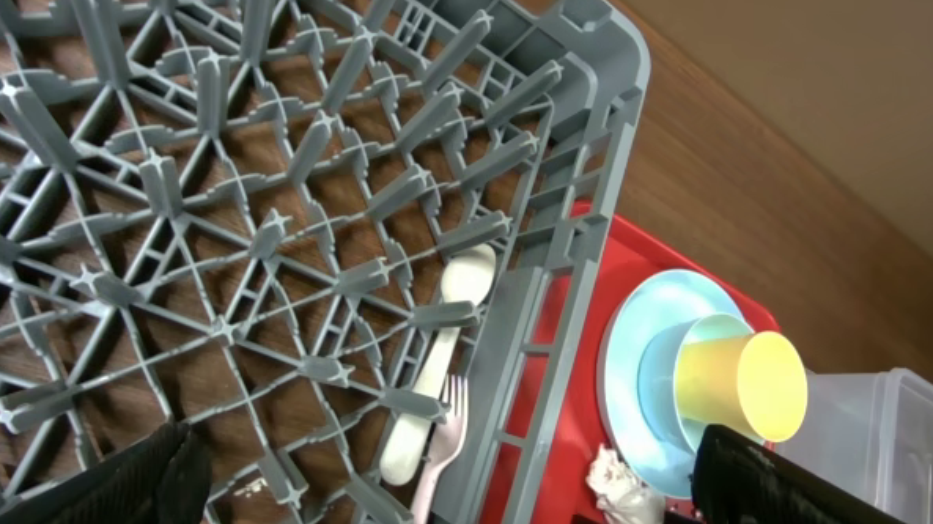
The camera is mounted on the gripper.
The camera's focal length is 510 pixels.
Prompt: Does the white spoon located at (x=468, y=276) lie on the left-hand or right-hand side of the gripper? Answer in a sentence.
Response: For alignment with the white spoon located at (x=468, y=276), the direction of travel is right.

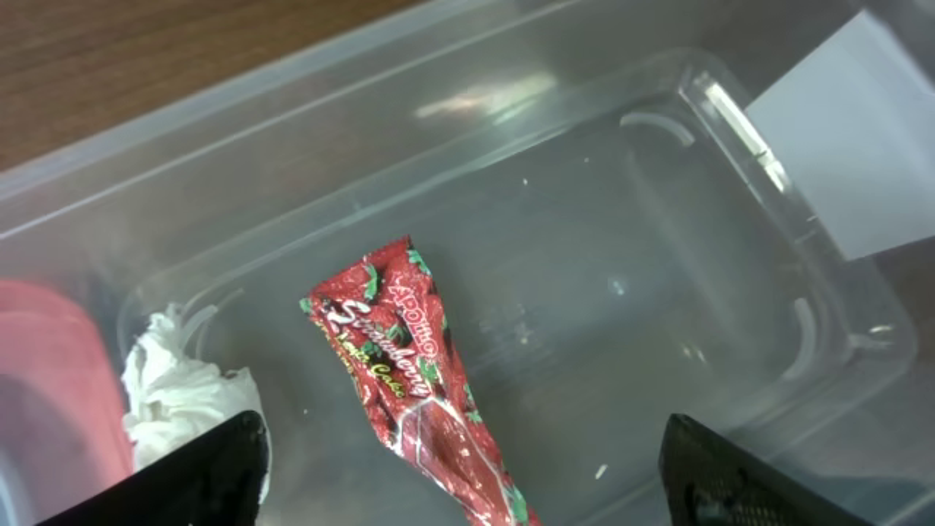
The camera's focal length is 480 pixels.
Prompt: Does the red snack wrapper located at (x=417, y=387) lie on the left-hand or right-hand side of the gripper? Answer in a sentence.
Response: For alignment with the red snack wrapper located at (x=417, y=387), the direction of travel is left.

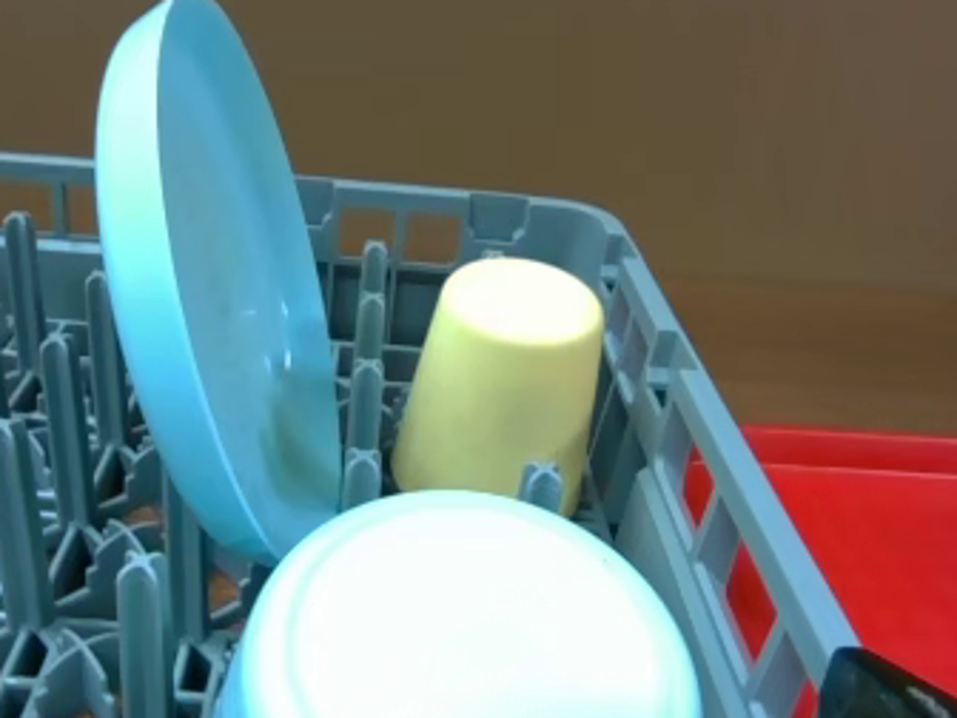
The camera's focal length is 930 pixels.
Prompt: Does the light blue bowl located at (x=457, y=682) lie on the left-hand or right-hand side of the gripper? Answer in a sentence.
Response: For alignment with the light blue bowl located at (x=457, y=682), the direction of travel is right.

